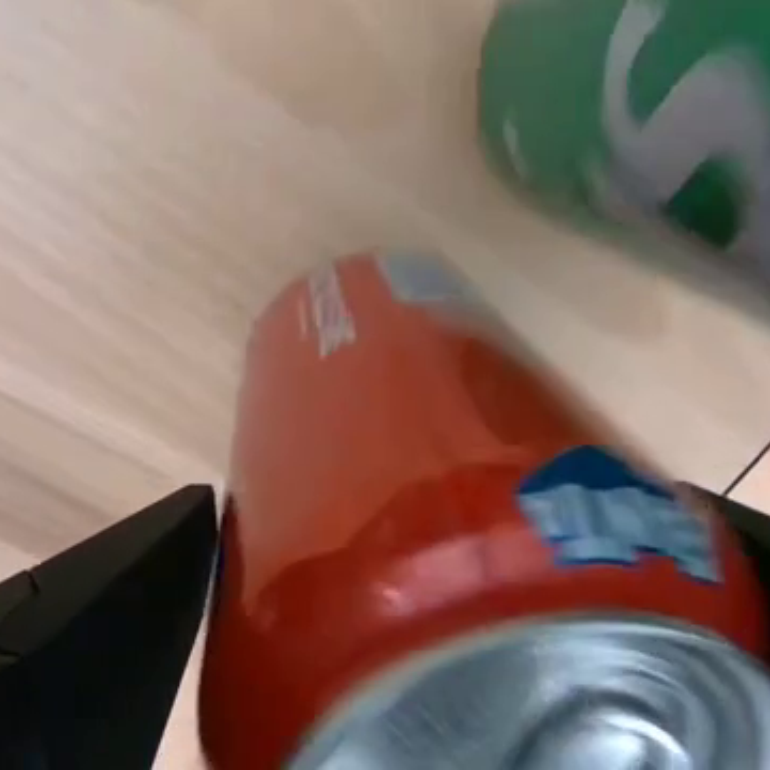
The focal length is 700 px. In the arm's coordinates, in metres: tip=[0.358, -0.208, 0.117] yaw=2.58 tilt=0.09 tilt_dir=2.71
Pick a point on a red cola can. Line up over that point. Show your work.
Red cola can: pixel (490, 606)
Spot straight below the gripper: (444, 508)
Error right in the picture ~ -0.004 m
Error up in the picture ~ 0.013 m, after correcting for the viewing angle (in raw pixels, the point is below the landing spot)
Picture right, in the arm's axes = (cos(yaw), sin(yaw)) = (cos(2.58), sin(2.58)) = (-0.846, 0.533)
Picture up, in the arm's axes = (-sin(yaw), cos(yaw)) = (-0.533, -0.846)
Move = error right * picture right + error up * picture up = -0.004 * (-0.846, 0.533) + 0.013 * (-0.533, -0.846) = (-0.004, -0.013) m
Target = tip + move = (0.358, -0.208) + (-0.004, -0.013) = (0.354, -0.221) m
Length of the move = sqrt((-0.004)**2 + (-0.013)**2) = 0.014 m
Lined up before the move (within 0.02 m)? 0.014 < 0.02, so yes
